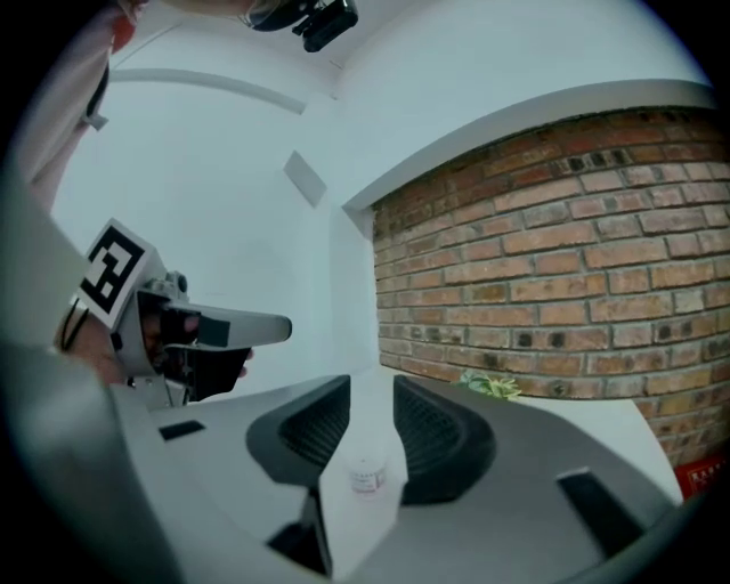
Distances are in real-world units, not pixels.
range point [346, 157] to point [244, 392] - 102.3 cm
depth to point [357, 132] - 58.1 cm
distance camera to point [346, 157] - 64.4 cm
farther object (point [261, 180] | point [449, 256]) - Point [261, 180]
depth at point [431, 200] - 53.2 cm
